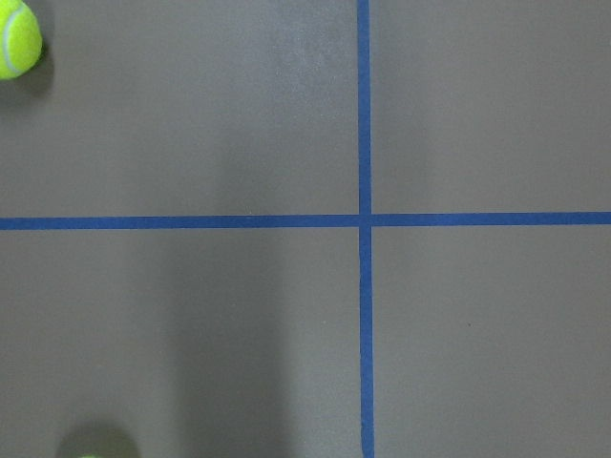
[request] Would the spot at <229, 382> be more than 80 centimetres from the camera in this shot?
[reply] no
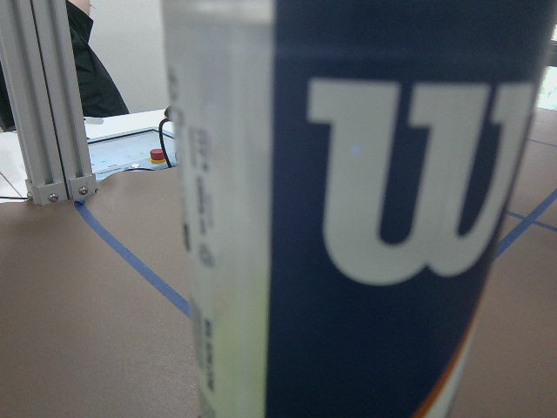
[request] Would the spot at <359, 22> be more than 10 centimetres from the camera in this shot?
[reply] no
